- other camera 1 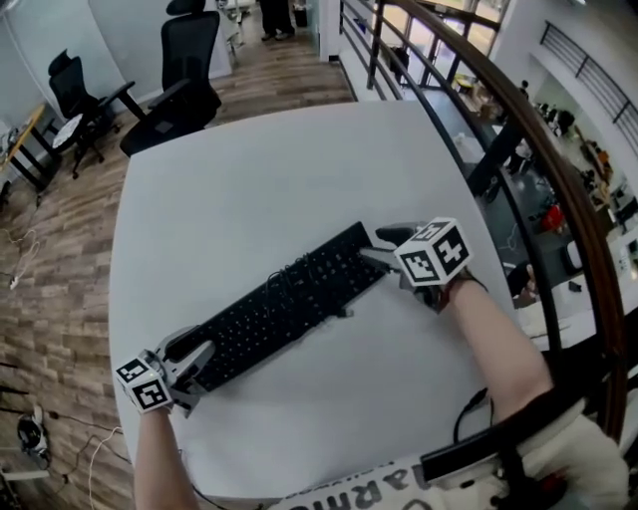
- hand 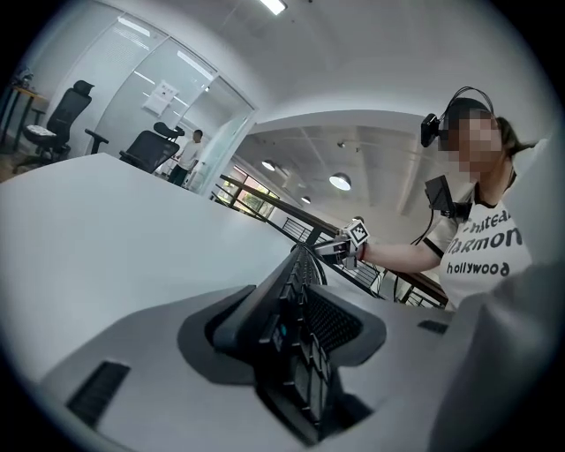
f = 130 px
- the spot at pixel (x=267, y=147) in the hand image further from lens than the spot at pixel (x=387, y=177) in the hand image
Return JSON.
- {"answer": true}
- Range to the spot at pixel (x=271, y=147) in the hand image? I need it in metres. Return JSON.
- {"answer_m": 5.11}
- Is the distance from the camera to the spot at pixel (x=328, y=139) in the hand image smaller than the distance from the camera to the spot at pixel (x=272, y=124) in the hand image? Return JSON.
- {"answer": false}
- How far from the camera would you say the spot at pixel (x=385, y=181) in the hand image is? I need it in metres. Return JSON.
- {"answer_m": 3.34}
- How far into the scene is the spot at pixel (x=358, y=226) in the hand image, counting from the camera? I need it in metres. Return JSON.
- {"answer_m": 0.39}
